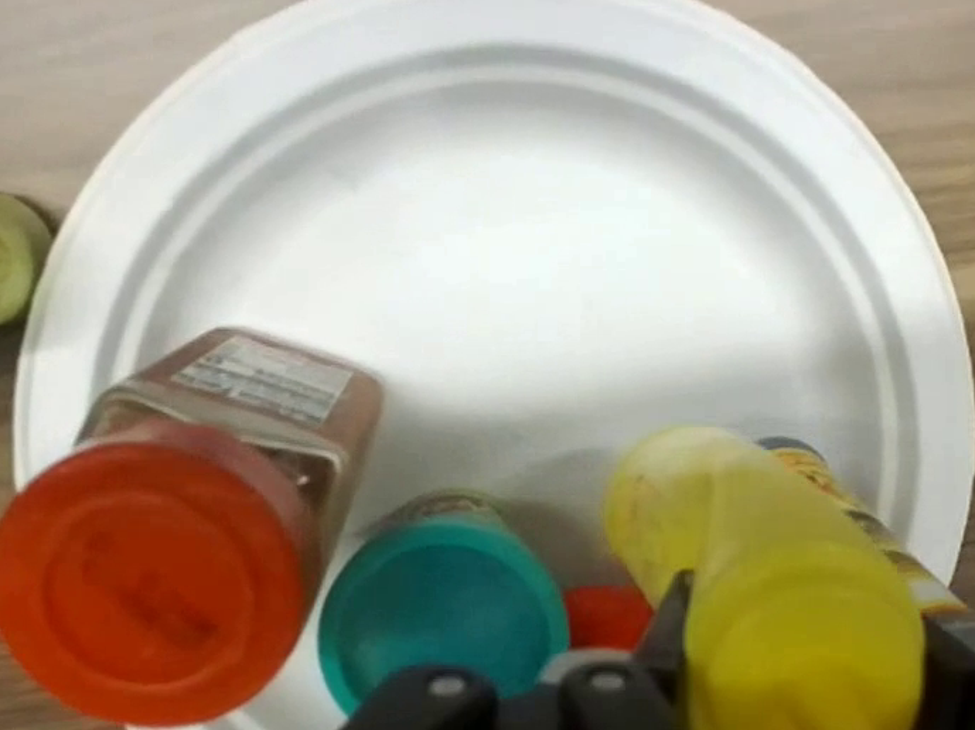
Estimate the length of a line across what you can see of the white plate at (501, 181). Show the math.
Physical size ≈ 19.4 cm
Edges: (84, 188), (966, 348)
Size in pixels = √((966 − 84)² + (348 − 188)²) = 896 px
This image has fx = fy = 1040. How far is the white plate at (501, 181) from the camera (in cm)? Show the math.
Distance = focal length × physical size / size in pixels = 1040 × 19.4 / 896 = 22.5 cm
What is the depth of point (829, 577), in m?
0.134
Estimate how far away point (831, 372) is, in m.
0.249
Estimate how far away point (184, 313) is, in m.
0.232
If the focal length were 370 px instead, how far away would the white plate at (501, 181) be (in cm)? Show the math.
Distance = focal length × physical size / size in pixels = 370 × 19.4 / 896 = 8.0 cm
